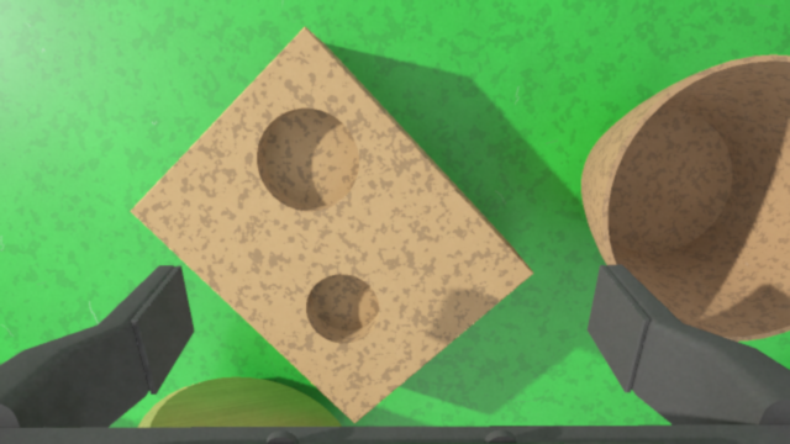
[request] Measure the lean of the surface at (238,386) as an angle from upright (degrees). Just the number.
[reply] 0
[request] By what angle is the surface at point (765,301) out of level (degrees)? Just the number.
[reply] 79
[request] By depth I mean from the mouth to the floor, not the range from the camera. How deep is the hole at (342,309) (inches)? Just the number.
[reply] 0.4
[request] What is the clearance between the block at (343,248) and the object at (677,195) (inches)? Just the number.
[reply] 0.9
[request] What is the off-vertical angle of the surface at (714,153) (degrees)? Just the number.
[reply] 90
